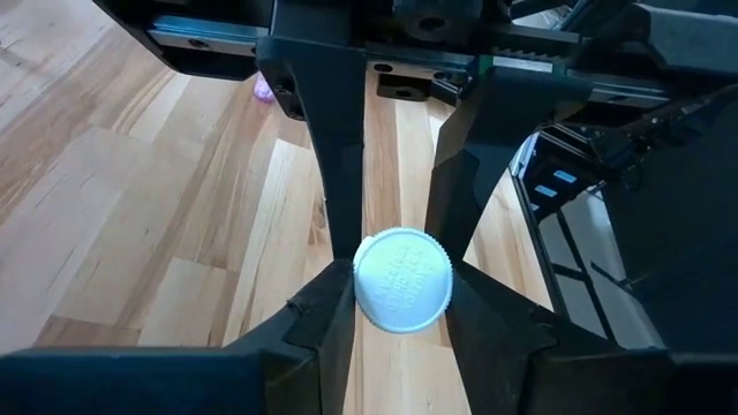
Does a 1 centimetre opening suffice to grasp the white cap across its width? Answer yes or no.
Answer:
No
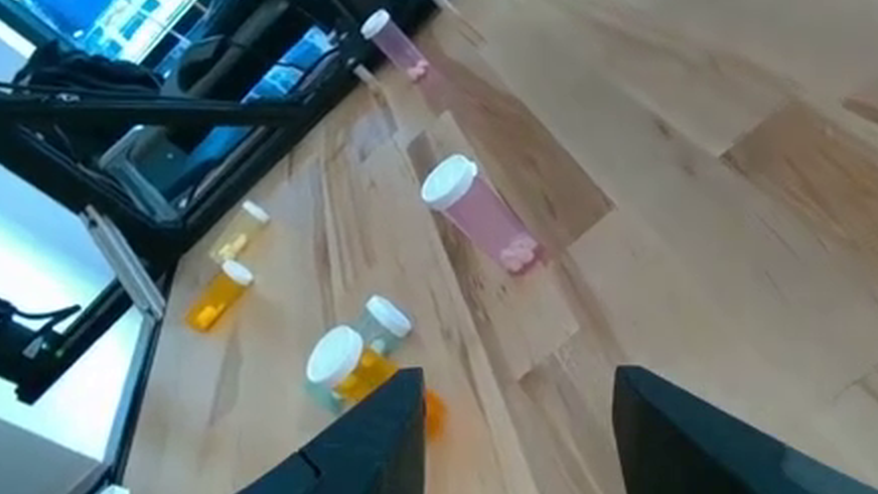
Does a 5 centimetres opening suffice to grasp the pink bottle located at (458, 192) across its width? Answer yes or no.
Answer:
Yes
